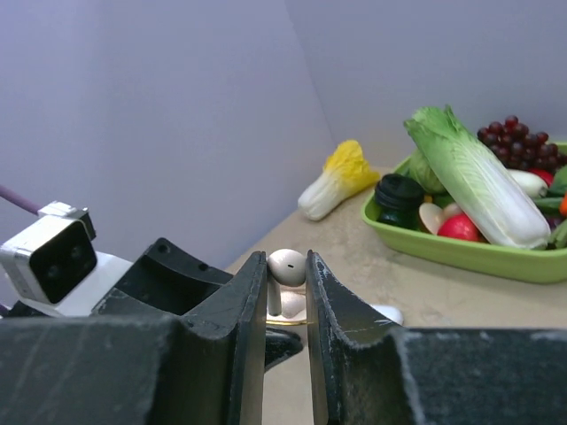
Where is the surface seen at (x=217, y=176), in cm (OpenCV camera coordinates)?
(-16.8, -9.5, 80.5)

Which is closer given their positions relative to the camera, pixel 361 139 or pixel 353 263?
pixel 353 263

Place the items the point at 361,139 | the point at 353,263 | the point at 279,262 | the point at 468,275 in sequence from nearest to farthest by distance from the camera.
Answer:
the point at 279,262
the point at 468,275
the point at 353,263
the point at 361,139

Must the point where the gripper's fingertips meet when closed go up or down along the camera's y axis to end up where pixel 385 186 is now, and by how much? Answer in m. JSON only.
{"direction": "up", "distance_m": 0.076}

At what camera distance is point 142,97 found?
2.226 ft

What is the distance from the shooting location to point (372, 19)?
69.1 cm

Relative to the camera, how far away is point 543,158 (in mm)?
546

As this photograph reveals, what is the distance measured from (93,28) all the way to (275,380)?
67.1cm

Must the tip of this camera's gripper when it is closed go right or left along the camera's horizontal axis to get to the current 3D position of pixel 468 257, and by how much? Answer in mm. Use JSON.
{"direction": "right", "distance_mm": 260}

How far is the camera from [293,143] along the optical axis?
0.919 meters

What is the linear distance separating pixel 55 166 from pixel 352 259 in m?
0.568

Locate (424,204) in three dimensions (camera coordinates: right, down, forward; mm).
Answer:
(234, -23, 607)

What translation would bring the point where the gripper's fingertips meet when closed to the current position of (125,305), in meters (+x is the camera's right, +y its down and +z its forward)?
(-0.096, 0.034, 0.054)

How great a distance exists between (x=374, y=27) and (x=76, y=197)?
66.8 cm

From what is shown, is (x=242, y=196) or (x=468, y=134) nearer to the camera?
(x=468, y=134)

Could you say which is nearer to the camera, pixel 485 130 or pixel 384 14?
pixel 485 130

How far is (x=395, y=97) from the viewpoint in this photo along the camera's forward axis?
2.503 ft

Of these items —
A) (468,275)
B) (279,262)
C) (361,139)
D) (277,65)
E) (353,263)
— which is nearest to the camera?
(279,262)

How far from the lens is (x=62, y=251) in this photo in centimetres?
20.6

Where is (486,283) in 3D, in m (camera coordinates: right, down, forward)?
(0.289, 0.097, 0.508)

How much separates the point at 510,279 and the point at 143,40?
0.755m

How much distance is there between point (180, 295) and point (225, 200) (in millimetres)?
599

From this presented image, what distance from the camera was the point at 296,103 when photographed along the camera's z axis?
0.899 meters

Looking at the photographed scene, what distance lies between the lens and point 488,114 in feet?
2.095

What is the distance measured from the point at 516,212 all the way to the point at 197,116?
24.35 inches

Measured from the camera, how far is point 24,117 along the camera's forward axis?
0.577 metres

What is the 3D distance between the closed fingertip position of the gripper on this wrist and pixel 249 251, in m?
0.717
